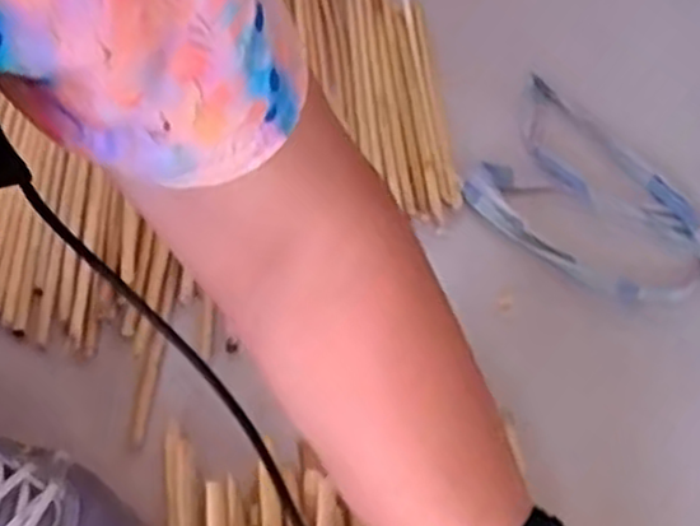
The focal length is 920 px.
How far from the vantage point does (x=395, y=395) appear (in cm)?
34.7

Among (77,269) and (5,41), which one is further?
(77,269)

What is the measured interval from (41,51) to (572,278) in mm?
496

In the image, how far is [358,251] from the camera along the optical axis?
0.335 meters

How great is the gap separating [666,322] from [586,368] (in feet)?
0.221

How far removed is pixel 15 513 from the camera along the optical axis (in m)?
0.514

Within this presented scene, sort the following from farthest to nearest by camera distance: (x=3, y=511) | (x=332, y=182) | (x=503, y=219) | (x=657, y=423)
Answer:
1. (x=503, y=219)
2. (x=657, y=423)
3. (x=3, y=511)
4. (x=332, y=182)

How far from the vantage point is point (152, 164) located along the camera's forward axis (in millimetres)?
291

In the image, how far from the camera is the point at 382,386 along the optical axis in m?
0.346

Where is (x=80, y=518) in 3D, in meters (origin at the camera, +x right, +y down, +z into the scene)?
(-0.148, 0.141, 0.523)

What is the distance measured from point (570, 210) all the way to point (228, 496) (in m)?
0.348

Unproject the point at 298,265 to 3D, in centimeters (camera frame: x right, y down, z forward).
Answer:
(-1.9, 0.1, 33.5)

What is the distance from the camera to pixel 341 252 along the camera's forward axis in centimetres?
33.3

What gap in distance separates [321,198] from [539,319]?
0.368 meters

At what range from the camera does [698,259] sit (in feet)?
2.231

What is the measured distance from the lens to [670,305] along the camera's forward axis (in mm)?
651

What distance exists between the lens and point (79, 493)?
21.03 inches

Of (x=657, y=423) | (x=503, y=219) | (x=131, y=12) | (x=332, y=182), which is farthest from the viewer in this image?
(x=503, y=219)

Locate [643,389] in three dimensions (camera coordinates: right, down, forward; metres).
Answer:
(0.204, 0.087, 0.630)

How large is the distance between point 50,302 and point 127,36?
44.7 cm

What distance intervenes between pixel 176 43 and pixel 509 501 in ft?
0.709

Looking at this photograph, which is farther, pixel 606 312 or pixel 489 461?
pixel 606 312
